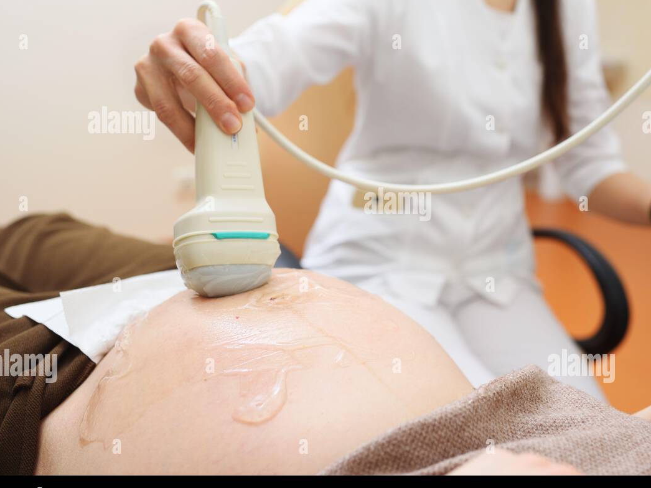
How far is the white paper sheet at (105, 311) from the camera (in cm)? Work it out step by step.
Endpoints: (7, 314), (181, 275)
Actual size ≈ 17.7 cm
Apparent size = sqrt((181 - 7)^2 + (314 - 275)^2) = 178 px
Focal length ≈ 570 px
Depth = focal length * actual size / apparent size = 570 * 17.7 / 178 = 56.7 cm
